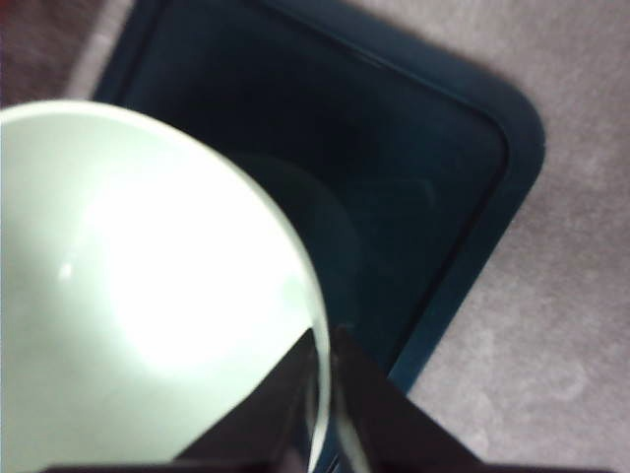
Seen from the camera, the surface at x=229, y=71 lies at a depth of 6.5 inches.
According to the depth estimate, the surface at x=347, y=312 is 6.5 inches from the camera.
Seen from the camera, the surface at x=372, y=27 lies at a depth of 6.0 inches.
